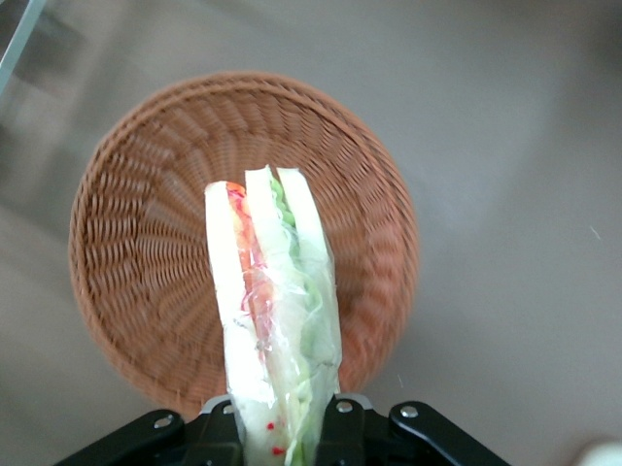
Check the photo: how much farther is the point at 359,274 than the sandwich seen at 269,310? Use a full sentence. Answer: Relative to the camera, the point at 359,274 is deeper than the sandwich seen at 269,310 by 212 millimetres.
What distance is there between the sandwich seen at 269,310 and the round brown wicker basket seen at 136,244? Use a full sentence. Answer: The 3D distance between the sandwich seen at 269,310 and the round brown wicker basket seen at 136,244 comes to 286 millimetres.
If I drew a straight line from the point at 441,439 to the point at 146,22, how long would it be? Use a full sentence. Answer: The distance from the point at 441,439 to the point at 146,22 is 419 millimetres.
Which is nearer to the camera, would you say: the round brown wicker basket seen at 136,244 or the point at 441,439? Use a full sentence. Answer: Between the round brown wicker basket seen at 136,244 and the point at 441,439, the one closer to the camera is the point at 441,439.
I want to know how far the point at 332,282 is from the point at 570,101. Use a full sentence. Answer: The straight-line distance between the point at 332,282 and the point at 570,101 is 321 millimetres.
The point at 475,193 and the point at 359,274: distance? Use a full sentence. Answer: The segment joining the point at 475,193 and the point at 359,274 has a length of 130 millimetres.
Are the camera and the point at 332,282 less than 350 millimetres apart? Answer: yep
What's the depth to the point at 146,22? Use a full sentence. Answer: Looking through the camera, the point at 146,22 is about 361 millimetres away.
